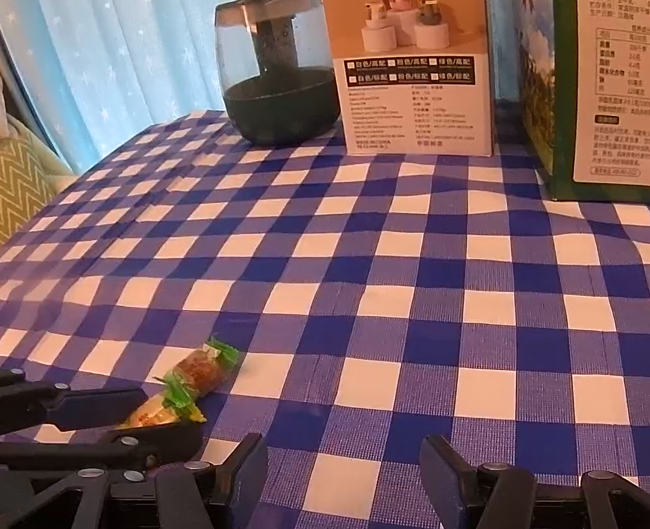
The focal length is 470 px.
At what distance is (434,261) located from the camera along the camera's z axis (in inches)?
11.33

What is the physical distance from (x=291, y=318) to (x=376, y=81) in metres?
0.235

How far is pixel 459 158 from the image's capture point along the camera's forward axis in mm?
395

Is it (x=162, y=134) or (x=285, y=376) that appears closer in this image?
(x=285, y=376)

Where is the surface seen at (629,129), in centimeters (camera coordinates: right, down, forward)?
(20.7, -10.1, 27.7)

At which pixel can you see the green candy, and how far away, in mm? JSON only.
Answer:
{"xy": [202, 370], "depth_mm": 236}

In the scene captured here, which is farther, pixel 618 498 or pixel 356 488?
pixel 356 488

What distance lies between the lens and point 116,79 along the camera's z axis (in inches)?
39.99

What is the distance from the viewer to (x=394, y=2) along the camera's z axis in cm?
34.9

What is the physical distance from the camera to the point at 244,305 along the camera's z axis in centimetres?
28.7

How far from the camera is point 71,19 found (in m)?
0.947

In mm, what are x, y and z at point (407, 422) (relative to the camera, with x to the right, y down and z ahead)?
(36, 69, 203)

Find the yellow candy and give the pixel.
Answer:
(155,412)

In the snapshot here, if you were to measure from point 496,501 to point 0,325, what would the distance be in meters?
0.392

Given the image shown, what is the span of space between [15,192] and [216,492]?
120.5 cm

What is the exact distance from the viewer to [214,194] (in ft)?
1.398

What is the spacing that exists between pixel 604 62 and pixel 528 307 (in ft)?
0.570

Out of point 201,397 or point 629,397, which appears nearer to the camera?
point 629,397

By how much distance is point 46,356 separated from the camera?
0.287 meters
